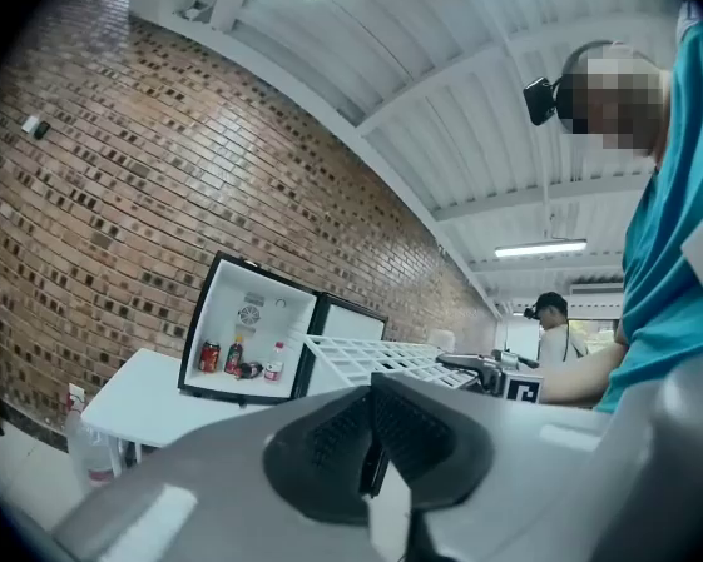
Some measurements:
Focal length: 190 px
I'd like to know which is nearer the camera: the spot at column 359, row 198 or the spot at column 212, row 386.
The spot at column 212, row 386.
What's the length of the vector from the spot at column 325, row 296 to the spot at column 359, row 198?
Around 0.95 m.
Distance, the spot at column 389, row 213 to the spot at column 434, row 174?
Around 0.81 m.
What's the z-distance of the spot at column 434, row 174 from the camera?
Around 1.78 m.
What's the distance between the spot at column 402, row 190 and the spot at column 483, row 294?
Around 3.19 m.
Work out whether the spot at column 325, row 296 or the spot at column 402, row 190 is the more distant one.
The spot at column 402, row 190.
In this image, which is closer: the spot at column 389, row 213 or the spot at column 483, row 294?
The spot at column 389, row 213.
